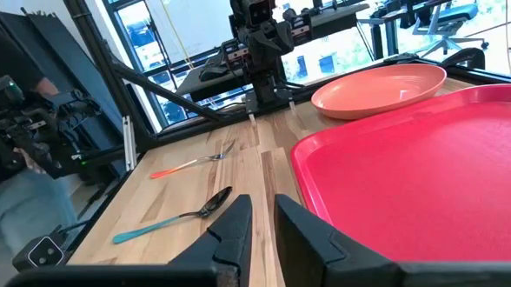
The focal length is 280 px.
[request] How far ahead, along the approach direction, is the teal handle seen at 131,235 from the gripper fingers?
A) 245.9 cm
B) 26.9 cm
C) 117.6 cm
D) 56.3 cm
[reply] B
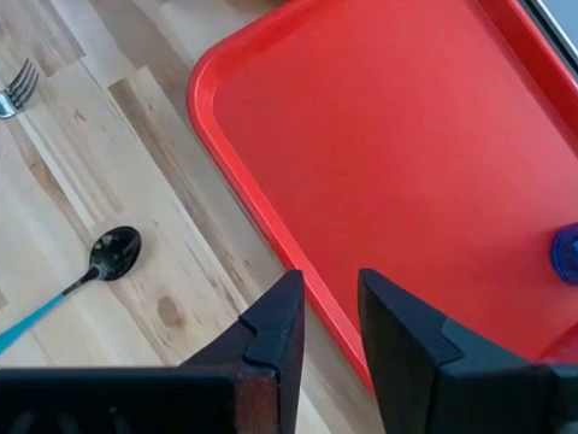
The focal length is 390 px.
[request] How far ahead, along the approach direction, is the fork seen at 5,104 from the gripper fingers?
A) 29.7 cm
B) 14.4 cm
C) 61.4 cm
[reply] A
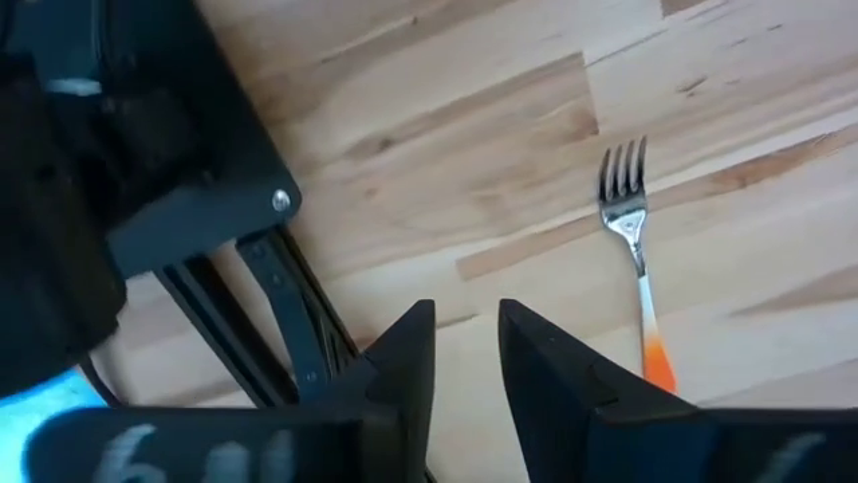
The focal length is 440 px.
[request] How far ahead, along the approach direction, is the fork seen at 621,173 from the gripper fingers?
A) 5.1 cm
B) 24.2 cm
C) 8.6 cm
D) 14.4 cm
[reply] D
